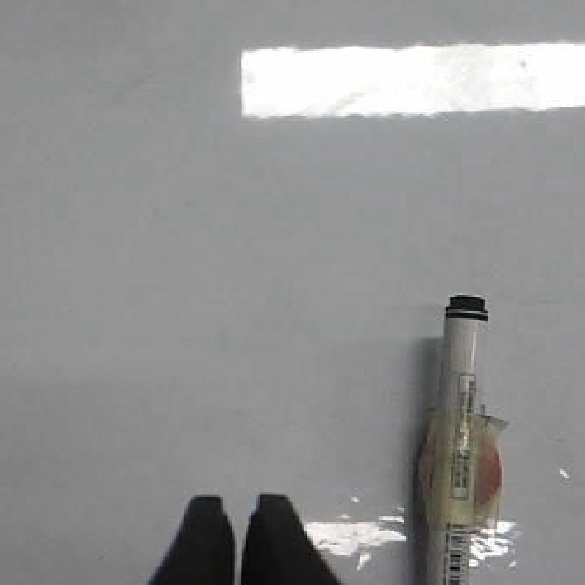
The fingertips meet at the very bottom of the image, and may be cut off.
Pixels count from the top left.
left or right of the gripper, the marker? Answer: right
how far forward must the claw go to be level with the marker Answer: roughly 6.9 in
